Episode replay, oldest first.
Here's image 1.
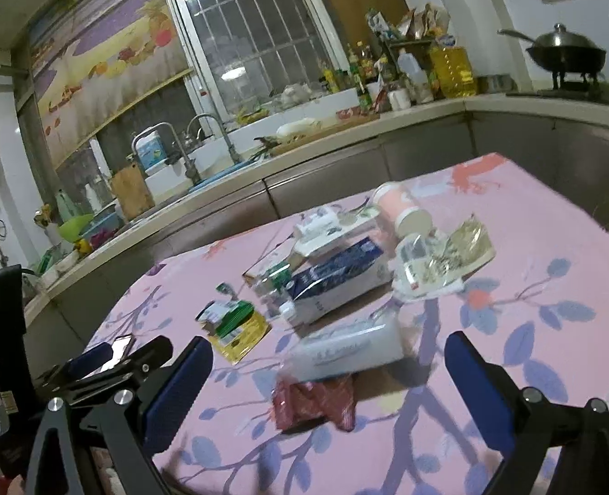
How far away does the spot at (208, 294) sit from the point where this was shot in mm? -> ~492 millimetres.
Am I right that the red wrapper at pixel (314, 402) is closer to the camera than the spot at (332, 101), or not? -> Yep.
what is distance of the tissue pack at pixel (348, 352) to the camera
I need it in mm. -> ~203 millimetres.
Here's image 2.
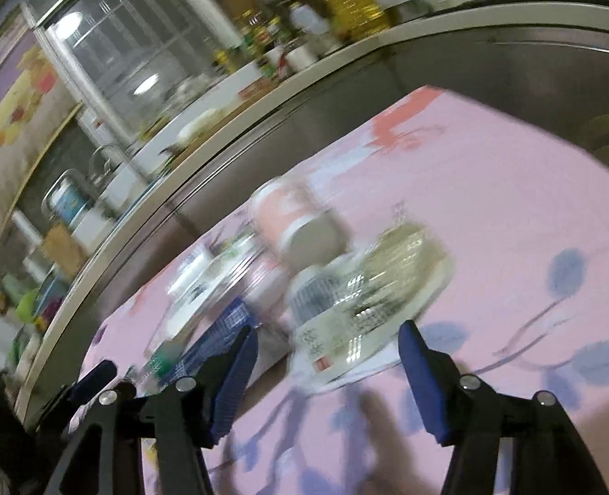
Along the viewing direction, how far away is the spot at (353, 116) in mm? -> ~739 millimetres.
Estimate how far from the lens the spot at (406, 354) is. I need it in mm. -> ~108 millimetres.
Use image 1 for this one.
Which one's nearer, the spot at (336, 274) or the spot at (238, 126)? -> The spot at (336, 274).
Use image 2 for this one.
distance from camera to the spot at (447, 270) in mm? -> ~178 millimetres.
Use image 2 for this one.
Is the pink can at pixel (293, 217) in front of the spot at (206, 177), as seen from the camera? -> Yep.
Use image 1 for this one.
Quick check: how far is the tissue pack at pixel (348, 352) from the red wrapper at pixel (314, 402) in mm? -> ~57 millimetres.
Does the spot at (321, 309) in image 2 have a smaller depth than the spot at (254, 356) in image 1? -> Yep.
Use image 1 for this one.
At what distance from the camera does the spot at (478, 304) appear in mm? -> ~236 millimetres.
